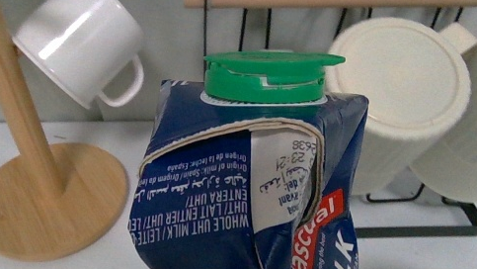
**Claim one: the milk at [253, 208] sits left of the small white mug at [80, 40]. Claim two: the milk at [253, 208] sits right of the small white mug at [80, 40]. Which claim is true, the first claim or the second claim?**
the second claim

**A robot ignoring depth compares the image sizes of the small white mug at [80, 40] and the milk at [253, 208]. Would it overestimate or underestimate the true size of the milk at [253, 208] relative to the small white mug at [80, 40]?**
overestimate

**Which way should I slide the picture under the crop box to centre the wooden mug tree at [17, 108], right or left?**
right

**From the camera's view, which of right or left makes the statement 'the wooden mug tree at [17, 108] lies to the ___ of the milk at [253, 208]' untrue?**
right

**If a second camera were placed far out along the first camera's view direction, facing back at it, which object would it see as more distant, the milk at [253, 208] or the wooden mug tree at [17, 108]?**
the milk

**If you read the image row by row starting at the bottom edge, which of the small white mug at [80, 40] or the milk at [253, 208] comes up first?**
the milk

